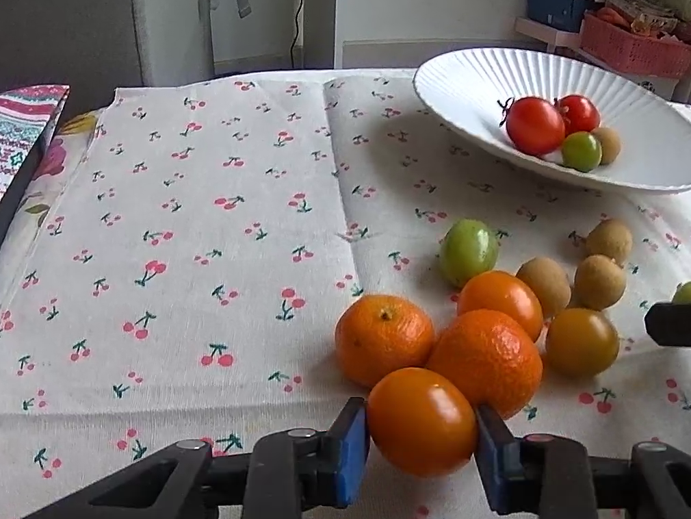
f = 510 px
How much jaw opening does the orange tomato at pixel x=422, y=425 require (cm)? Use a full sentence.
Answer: The breadth of the orange tomato at pixel x=422, y=425 is about 3.4 centimetres.
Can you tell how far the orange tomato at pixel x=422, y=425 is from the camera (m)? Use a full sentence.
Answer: The estimated depth of the orange tomato at pixel x=422, y=425 from the camera is 0.134 metres.
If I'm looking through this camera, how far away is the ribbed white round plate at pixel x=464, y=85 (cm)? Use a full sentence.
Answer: The ribbed white round plate at pixel x=464, y=85 is at a depth of 34.9 centimetres.
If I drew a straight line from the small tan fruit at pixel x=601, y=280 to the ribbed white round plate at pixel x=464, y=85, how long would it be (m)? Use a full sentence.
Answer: Measured in 3D, the distance from the small tan fruit at pixel x=601, y=280 to the ribbed white round plate at pixel x=464, y=85 is 0.196 metres.
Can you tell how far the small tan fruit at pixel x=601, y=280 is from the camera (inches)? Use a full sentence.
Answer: The range from the camera to the small tan fruit at pixel x=601, y=280 is 9.0 inches.
